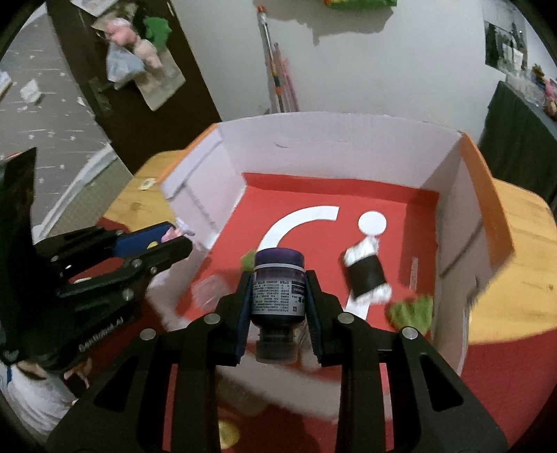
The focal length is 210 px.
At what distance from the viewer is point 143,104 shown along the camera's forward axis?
3.149 ft

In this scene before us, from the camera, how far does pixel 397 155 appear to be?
18.2 centimetres

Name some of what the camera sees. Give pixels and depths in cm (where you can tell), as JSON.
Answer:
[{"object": "box", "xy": [334, 146], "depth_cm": 20.7}, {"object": "dark purple bottle", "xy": [277, 289], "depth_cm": 9.7}, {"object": "yellow disc", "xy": [228, 434]}, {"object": "red cloth", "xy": [505, 383]}, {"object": "clear small container", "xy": [209, 291]}]

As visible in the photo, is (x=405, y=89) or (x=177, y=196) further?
(x=405, y=89)

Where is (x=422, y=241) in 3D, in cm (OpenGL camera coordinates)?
(15.4, -2.0, -18.9)

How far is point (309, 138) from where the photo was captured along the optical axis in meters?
0.21

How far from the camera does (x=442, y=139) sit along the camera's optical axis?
14.3 cm

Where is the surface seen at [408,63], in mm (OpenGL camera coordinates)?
(619, 748, -661)

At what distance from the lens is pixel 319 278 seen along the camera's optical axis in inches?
7.99

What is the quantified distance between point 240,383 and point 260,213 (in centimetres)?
19.8

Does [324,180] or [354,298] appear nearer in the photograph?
[354,298]

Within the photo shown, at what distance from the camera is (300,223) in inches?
9.81

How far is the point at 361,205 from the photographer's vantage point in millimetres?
240

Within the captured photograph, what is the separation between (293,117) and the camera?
0.20 m

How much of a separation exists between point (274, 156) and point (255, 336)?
19.5 centimetres

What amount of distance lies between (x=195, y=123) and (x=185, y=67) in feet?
1.48

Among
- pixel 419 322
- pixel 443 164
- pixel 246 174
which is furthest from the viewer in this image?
pixel 246 174

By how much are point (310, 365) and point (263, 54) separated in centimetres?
130.8
